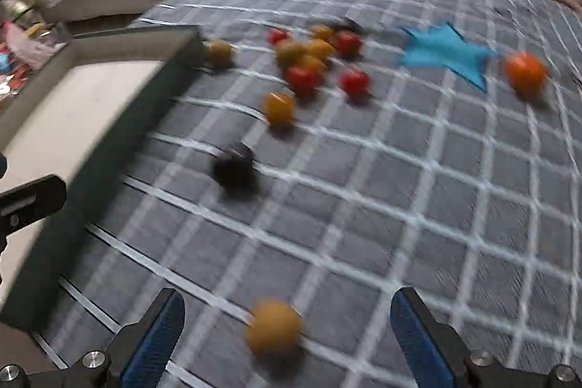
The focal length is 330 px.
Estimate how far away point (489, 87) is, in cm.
22.7
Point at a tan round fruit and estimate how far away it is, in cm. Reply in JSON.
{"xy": [275, 325], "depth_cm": 13.3}
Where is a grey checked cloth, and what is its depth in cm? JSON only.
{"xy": [515, 216], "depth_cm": 16.5}
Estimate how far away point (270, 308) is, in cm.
13.8
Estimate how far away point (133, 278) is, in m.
0.173
